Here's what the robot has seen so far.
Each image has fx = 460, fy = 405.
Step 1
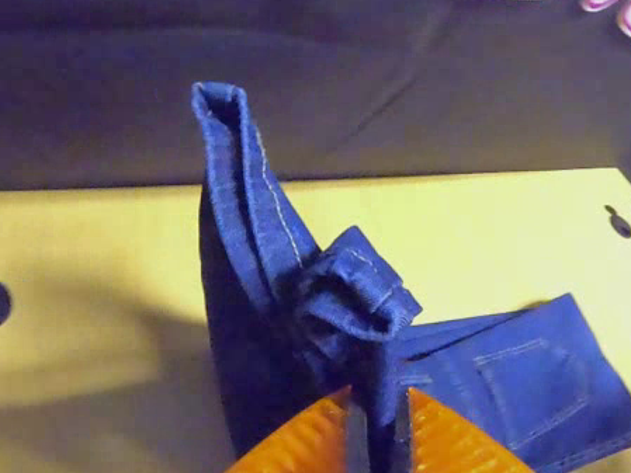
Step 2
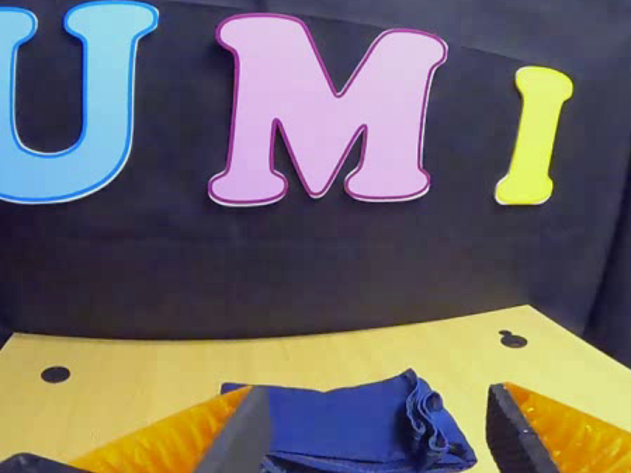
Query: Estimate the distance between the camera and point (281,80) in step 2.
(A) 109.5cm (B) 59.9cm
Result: B
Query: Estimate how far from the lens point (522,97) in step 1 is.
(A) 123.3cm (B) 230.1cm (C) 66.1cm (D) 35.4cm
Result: D
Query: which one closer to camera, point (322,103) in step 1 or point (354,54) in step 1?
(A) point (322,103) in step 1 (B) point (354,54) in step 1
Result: B
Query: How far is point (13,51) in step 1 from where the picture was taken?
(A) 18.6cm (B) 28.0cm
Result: A
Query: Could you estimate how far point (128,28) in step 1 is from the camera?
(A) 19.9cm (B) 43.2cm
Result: A
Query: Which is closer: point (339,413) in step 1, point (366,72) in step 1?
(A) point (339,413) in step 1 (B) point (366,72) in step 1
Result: A
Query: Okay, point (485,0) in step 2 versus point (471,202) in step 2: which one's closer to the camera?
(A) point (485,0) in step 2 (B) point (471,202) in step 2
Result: A
